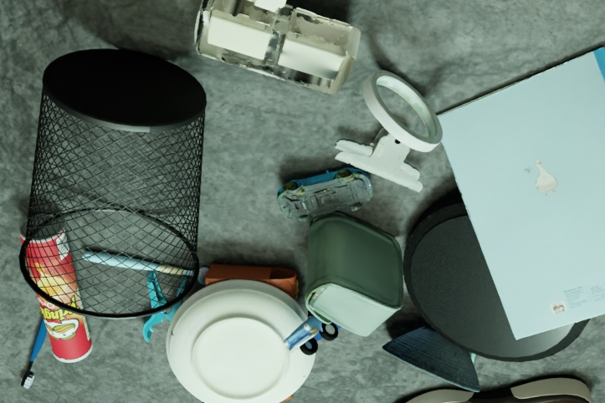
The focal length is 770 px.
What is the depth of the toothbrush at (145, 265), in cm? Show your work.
Opposite edges: (82, 254), (195, 274)
Real size parallel to the image plane ≈ 14.1 cm
Size in the image = √((195 - 82)² + (274 - 254)²) = 115 px
Distance = focal length · real size / size in the image = 770 · 14.1 / 115 = 94.4 cm
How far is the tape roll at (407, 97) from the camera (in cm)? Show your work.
Opposite edges: (373, 73), (432, 150)
Real size parallel to the image plane ≈ 9.3 cm
Size in the image = √((432 - 373)² + (150 - 73)²) = 97 px
Distance = focal length · real size / size in the image = 770 · 9.3 / 97 = 73.8 cm
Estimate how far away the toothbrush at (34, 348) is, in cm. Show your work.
Opposite edges: (44, 322), (25, 388)
Real size parallel to the image plane ≈ 9.6 cm
Size in the image = √((44 - 25)² + (388 - 322)²) = 69 px
Distance = focal length · real size / size in the image = 770 · 9.6 / 69 = 107.1 cm
